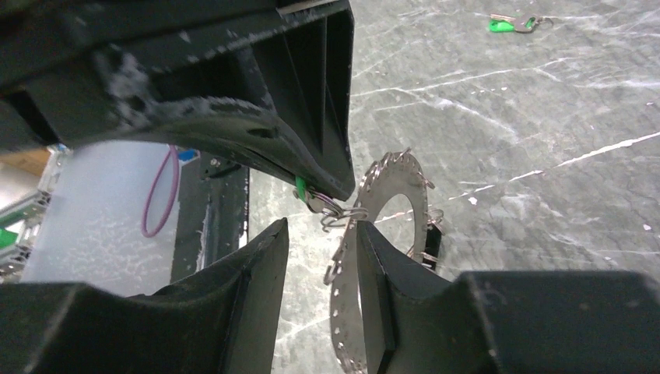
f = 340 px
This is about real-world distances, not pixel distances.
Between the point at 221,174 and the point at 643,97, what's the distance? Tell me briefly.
They're about 47.0 centimetres apart.
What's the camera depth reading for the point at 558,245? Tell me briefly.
The camera is 26.5 centimetres from the point at 558,245.
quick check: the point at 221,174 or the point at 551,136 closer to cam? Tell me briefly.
The point at 551,136, it seems.
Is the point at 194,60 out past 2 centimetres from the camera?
Yes.
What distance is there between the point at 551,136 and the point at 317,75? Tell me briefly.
I'd say 27.8 centimetres.
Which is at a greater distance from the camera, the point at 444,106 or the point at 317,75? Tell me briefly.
My answer is the point at 444,106.
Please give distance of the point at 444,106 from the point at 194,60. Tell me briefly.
Roughly 35.1 centimetres.
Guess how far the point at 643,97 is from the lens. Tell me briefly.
28.5 centimetres.
